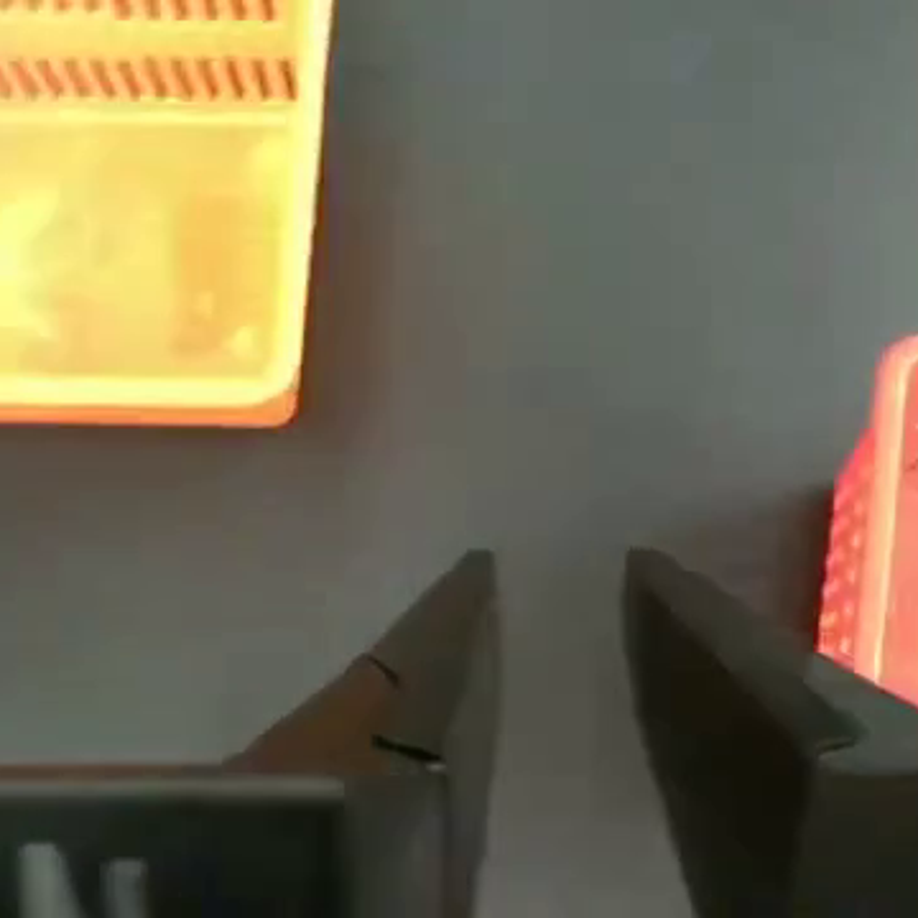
### How big a vertical shift, in the end effector's frame, aims the gripper at the orange basket at pixel (6, 174)? Round it.
Up 5 cm.

### Along the approach axis only, how far from the fingertips to the orange basket at pixel (6, 174)? Round it.
Around 14 cm.

### Looking at the image, does the orange basket at pixel (6, 174) sit to the right of the end effector? Write 1 for yes and 0 for no.
0

